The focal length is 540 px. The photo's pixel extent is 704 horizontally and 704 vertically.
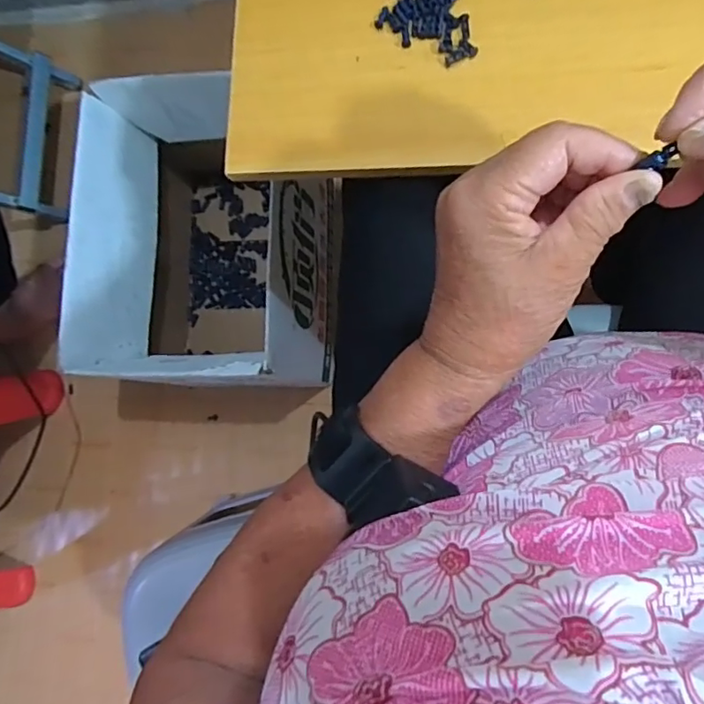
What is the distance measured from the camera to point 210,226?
1001 mm

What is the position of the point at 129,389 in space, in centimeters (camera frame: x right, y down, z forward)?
(-38.3, 6.5, 98.3)

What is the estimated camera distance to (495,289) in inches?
8.78

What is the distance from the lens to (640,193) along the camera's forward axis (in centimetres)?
21.3

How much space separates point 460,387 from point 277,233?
0.492 meters

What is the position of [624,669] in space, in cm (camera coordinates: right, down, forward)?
(7.1, 8.3, 13.4)

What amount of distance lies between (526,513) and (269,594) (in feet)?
0.435

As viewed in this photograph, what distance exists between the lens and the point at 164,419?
38.74 inches

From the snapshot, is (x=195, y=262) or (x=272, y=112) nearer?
(x=272, y=112)

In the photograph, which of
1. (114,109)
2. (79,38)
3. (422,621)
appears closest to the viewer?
(422,621)

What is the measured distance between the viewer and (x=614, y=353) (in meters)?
0.286

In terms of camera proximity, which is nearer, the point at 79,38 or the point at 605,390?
the point at 605,390

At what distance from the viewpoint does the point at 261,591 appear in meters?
0.262

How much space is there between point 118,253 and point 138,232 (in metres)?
0.047

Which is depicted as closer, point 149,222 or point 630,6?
point 630,6

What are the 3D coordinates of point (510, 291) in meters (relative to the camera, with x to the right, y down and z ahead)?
(0.067, -0.026, 0.222)

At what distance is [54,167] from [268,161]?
2.835ft

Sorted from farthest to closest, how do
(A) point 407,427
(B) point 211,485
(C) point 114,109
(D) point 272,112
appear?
(B) point 211,485, (C) point 114,109, (D) point 272,112, (A) point 407,427

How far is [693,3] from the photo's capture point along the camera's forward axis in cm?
36.2

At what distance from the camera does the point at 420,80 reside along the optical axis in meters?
0.404

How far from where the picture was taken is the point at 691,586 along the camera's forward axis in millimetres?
151

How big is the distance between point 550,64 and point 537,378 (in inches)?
9.55

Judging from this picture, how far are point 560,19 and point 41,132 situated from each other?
1.012 m
